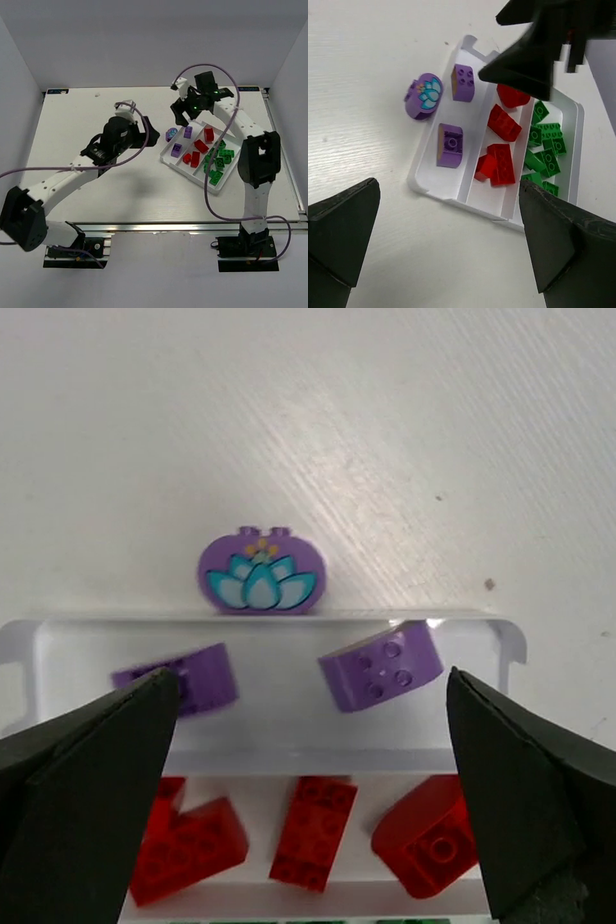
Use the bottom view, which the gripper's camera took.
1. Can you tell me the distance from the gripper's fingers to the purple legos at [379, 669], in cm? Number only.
11.5
